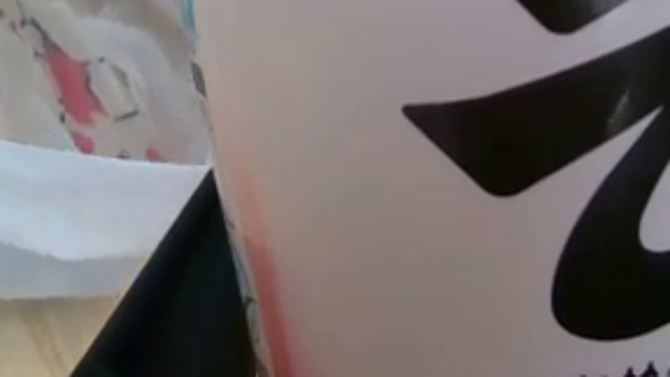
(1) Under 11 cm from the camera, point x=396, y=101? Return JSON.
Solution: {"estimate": true}
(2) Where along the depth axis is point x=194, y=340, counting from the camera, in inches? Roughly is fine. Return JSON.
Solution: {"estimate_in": 3}
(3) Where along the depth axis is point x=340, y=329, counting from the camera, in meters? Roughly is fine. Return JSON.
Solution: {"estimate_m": 0.07}
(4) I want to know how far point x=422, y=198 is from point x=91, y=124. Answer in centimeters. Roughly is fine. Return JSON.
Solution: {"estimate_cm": 34}
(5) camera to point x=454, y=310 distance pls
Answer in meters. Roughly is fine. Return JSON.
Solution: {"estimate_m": 0.07}
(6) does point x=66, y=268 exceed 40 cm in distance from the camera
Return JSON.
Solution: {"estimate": false}
